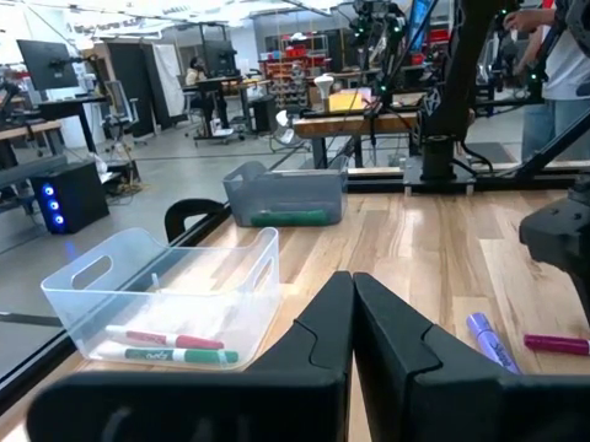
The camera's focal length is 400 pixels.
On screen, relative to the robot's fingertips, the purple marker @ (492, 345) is lower.
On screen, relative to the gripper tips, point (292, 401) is lower.
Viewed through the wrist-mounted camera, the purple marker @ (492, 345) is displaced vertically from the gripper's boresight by 15 cm down.
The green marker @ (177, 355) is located 30 cm from the end effector's fingertips.
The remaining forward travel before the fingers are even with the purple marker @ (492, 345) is 18 cm.
